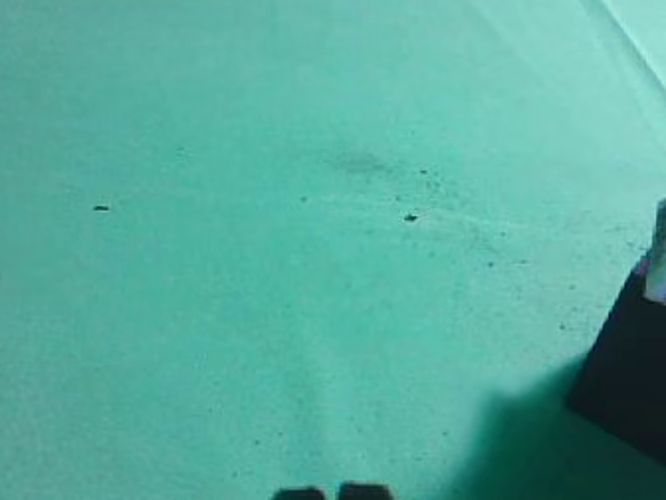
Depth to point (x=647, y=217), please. About 0.395 m
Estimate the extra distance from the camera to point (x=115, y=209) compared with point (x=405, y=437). About 0.058 m
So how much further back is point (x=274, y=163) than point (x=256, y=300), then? About 0.064 m
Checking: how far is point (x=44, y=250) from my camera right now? About 0.313 m
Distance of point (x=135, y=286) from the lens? About 0.307 m
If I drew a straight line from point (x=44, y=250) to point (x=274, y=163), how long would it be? About 0.101 m
